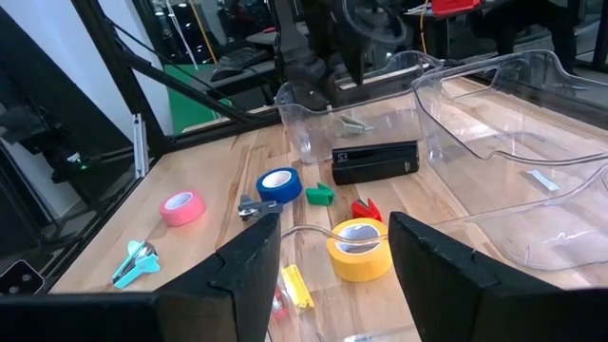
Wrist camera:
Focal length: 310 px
<question>Explaining to a person looking back at the camera: is the blue roll located at column 279, row 184 on their right or left relative to the teal staple remover located at column 140, row 262?</question>
<answer>left</answer>
<question>With only rightward moves allowed in the camera's view, which of the pink tape roll located at column 182, row 208 or the blue roll located at column 279, row 184 should be moved to close the gap between them?</question>
<answer>the pink tape roll</answer>
<question>The pink tape roll located at column 182, row 208 would fall on which page of a book spread, right or left, if the image is printed as-is?</question>
<answer>left</answer>
